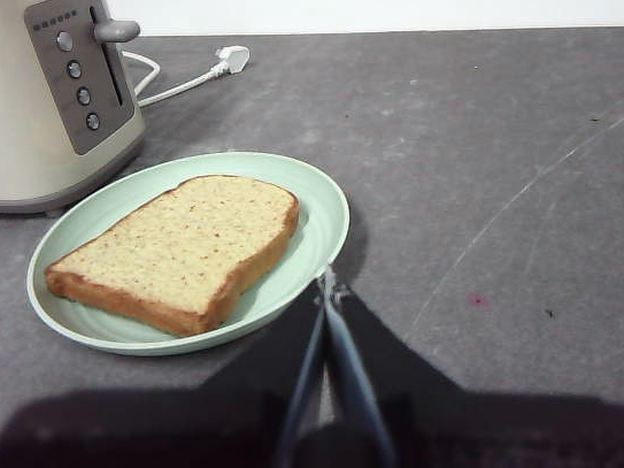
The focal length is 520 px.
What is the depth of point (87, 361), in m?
0.279
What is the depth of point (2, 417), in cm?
25.4
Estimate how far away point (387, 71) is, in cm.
60.9
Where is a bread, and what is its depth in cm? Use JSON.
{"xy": [180, 251], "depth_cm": 31.5}
